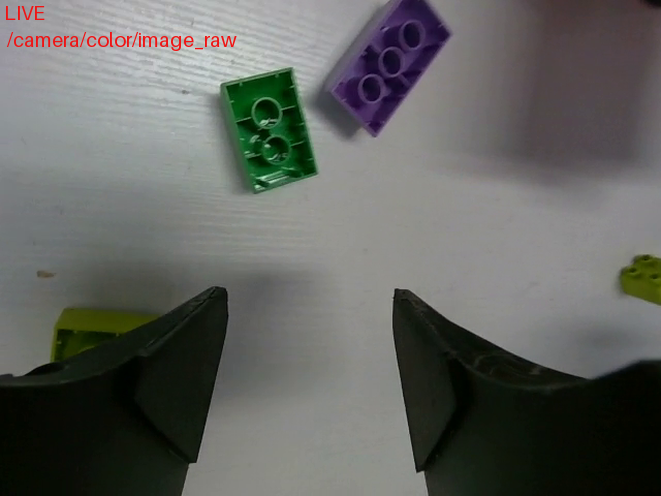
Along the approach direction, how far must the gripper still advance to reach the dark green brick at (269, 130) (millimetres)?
77
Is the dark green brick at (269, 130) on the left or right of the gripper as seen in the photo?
left
